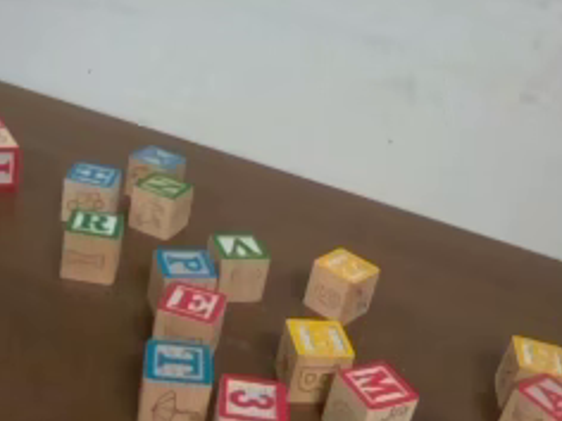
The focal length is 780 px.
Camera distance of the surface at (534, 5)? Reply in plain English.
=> About 0.551 metres from the camera.
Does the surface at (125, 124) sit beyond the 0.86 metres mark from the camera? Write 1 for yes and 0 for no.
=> 0
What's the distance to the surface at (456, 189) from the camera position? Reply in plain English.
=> Around 0.615 metres.
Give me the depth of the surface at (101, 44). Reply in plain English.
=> 0.660 metres.
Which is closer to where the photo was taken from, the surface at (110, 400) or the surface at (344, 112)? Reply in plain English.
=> The nearer one is the surface at (110, 400).
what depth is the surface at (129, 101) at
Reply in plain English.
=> Estimated at 0.672 metres.
